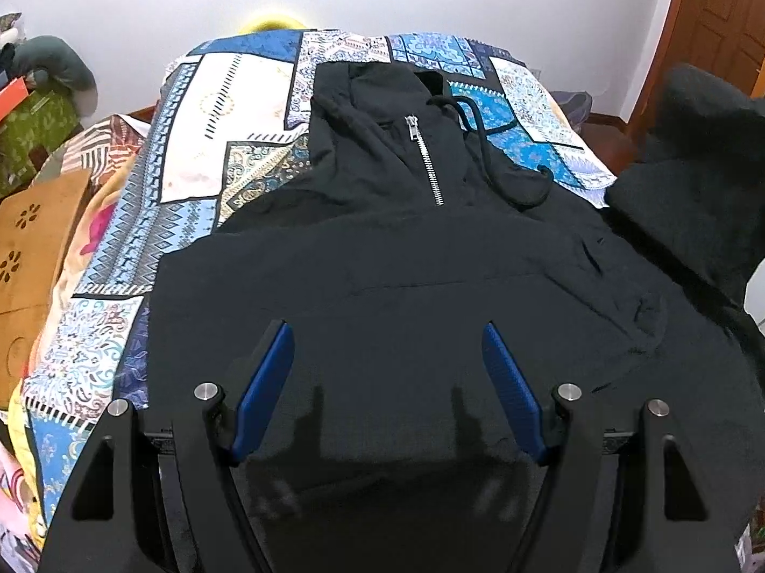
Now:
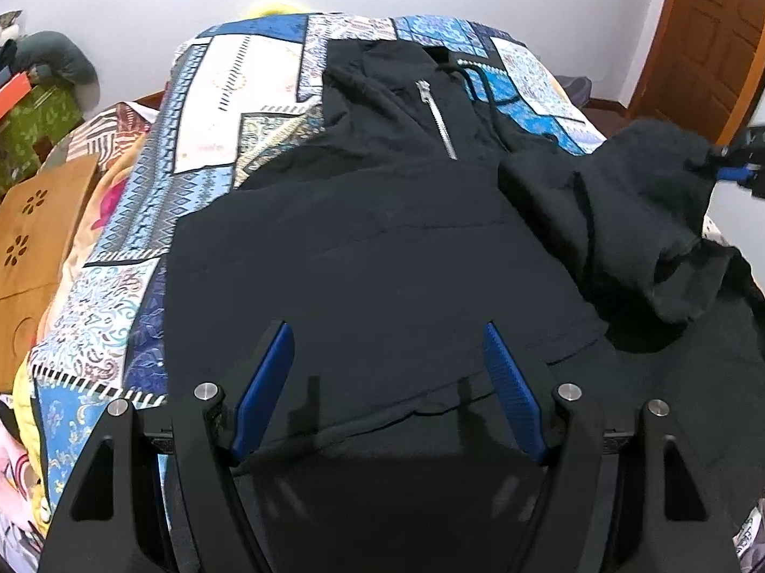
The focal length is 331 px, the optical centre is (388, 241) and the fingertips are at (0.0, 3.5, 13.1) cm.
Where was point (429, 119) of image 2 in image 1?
[416, 158]
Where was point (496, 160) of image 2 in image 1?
[485, 206]
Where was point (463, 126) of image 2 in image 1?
[452, 167]
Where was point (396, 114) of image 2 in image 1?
[382, 154]
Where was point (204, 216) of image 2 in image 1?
[185, 258]
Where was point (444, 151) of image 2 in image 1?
[430, 197]
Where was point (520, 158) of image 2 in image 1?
[510, 203]
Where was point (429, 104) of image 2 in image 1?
[417, 142]
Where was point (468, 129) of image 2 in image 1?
[457, 170]
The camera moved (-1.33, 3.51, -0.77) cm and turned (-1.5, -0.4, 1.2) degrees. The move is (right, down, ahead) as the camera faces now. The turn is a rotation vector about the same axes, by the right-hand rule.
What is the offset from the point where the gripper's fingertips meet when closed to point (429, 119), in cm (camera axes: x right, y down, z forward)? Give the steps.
Match in image 1: (416, 158)
Lens distortion: too large to triangulate
Estimated depth ≈ 31.0 cm
Right of the camera ≈ 4.0 cm
Down from the camera ≈ -12.1 cm
Offset = (right, down, depth) − fingertips = (4.0, -12.1, 31.0) − (0.0, 3.5, 13.1) = (4.0, -15.6, 17.9) cm
Between the fingers? no
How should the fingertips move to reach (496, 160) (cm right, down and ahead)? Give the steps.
Match in image 1: (485, 206)
Lens distortion: too large to triangulate
Estimated depth ≈ 29.8 cm
Right of the camera ≈ 10.3 cm
Down from the camera ≈ -7.7 cm
Offset = (right, down, depth) − fingertips = (10.3, -7.7, 29.8) − (0.0, 3.5, 13.1) = (10.3, -11.2, 16.7) cm
Between the fingers? no
